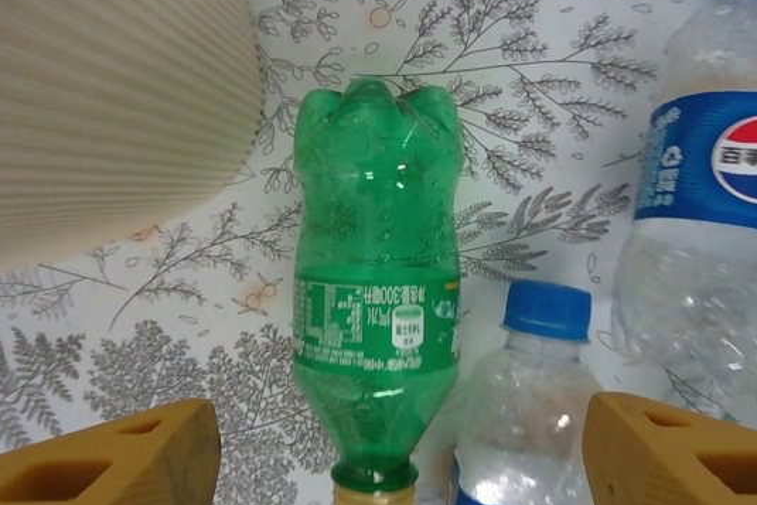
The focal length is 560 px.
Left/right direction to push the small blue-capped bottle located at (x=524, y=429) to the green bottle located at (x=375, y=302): left.
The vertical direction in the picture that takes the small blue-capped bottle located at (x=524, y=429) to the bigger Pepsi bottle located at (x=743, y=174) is up.
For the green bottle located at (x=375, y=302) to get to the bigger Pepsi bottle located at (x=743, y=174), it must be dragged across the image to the right.
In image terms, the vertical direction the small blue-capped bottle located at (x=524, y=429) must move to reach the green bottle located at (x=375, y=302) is up.
